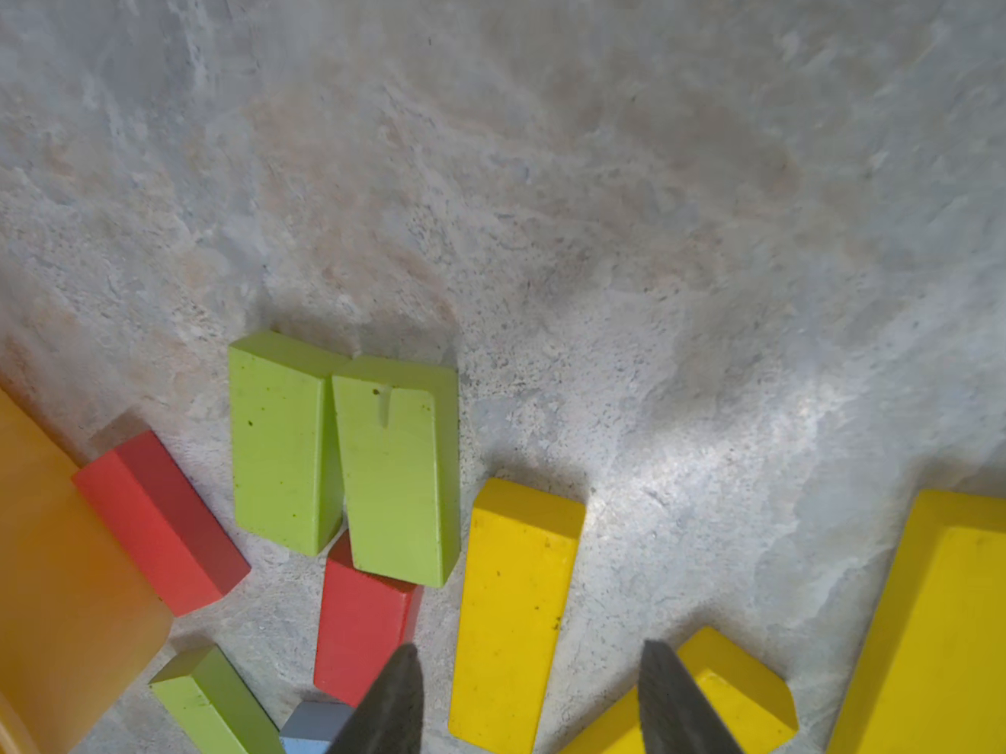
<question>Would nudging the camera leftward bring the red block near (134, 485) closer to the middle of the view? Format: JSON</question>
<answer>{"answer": "yes"}</answer>
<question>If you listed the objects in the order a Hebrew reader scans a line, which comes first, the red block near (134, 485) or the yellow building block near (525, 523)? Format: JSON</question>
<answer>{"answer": "the yellow building block"}</answer>
